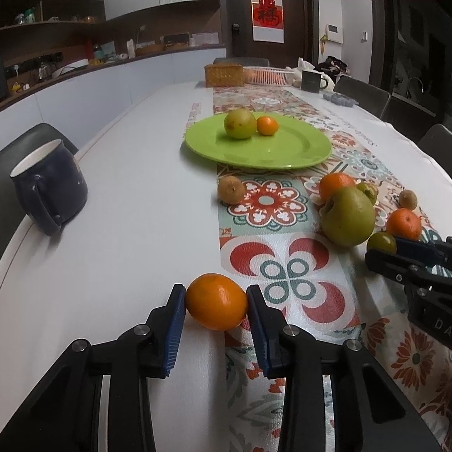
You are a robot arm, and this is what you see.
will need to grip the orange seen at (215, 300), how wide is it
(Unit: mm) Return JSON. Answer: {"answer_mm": 34}
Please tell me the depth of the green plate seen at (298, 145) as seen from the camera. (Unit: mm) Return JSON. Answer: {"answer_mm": 288}
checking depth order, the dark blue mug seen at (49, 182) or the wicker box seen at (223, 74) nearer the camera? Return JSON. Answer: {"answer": "dark blue mug"}
